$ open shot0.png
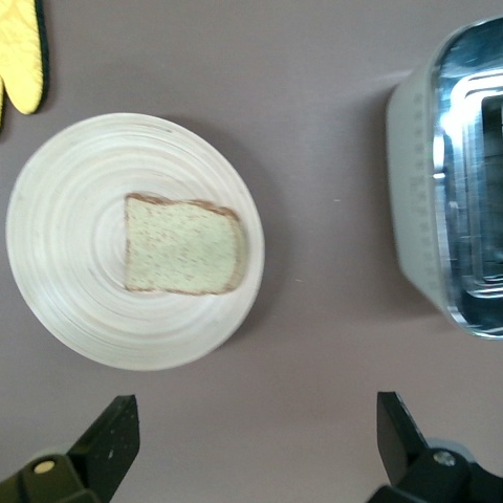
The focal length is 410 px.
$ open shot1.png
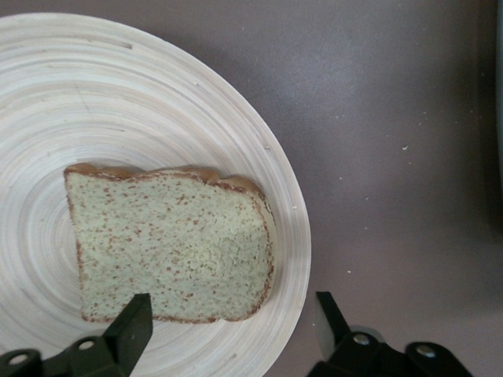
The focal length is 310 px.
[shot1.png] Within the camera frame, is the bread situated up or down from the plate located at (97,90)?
down

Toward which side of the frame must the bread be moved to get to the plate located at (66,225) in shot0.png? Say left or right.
left

